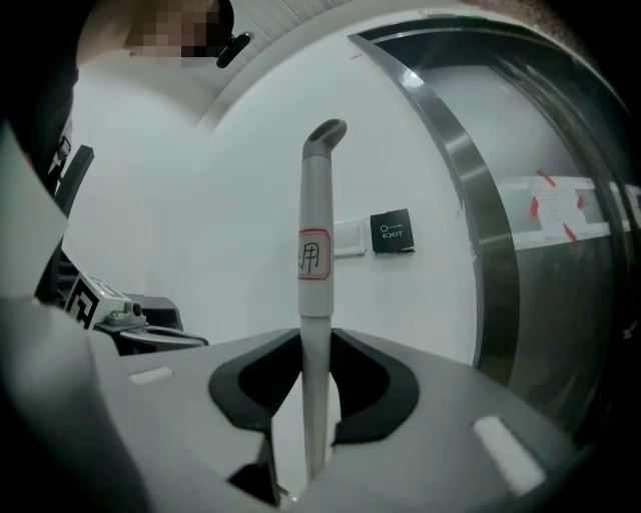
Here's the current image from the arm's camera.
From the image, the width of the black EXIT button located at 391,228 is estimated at 3.5 inches.
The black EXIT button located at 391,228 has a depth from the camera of 12.7 inches.
